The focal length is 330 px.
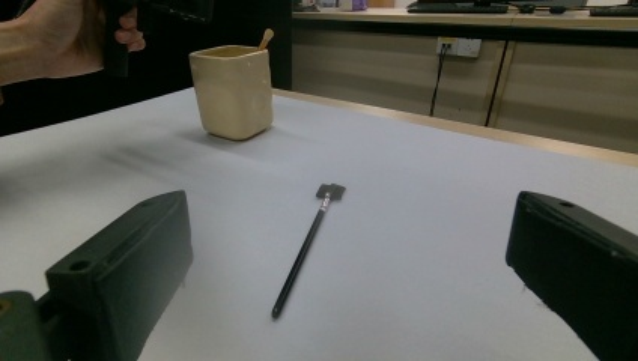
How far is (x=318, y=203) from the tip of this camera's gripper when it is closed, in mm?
204

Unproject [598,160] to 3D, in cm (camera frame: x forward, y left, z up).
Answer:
(41.3, -35.6, 2.5)

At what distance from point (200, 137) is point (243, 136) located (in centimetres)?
6.9

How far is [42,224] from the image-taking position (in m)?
0.294

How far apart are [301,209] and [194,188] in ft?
0.398

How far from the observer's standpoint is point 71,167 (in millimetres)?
388

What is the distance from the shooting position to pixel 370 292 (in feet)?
0.729

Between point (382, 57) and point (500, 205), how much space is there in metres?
1.395

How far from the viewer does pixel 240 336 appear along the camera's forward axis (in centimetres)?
19.6

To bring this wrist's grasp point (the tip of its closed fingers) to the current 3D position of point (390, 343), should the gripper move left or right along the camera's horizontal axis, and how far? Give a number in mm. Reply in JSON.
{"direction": "right", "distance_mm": 33}

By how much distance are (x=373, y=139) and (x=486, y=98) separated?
1197 millimetres

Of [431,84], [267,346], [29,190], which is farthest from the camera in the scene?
[431,84]

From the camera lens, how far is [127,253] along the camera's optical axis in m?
0.061

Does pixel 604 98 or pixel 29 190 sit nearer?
pixel 29 190

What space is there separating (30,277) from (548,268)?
0.317m

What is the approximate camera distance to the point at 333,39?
165.0 cm

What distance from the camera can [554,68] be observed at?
1.243 meters

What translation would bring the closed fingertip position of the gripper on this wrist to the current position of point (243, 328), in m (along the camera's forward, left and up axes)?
(0.088, 0.055, -0.085)

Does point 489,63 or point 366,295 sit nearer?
point 366,295

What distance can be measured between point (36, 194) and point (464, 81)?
4.886 ft

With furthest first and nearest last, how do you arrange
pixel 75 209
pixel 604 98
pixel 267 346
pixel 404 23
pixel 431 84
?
pixel 431 84 > pixel 604 98 > pixel 404 23 > pixel 75 209 > pixel 267 346

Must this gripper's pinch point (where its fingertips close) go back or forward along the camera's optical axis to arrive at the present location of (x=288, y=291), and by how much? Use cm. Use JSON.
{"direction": "forward", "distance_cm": 10.8}

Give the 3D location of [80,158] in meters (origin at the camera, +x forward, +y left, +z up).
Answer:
(0.409, 0.300, 0.027)

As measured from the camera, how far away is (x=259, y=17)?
1305 millimetres

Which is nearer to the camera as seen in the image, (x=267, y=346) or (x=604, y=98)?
(x=267, y=346)

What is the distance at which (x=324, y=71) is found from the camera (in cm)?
175.6

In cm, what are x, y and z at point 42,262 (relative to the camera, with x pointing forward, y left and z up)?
(25.3, 21.5, -6.4)
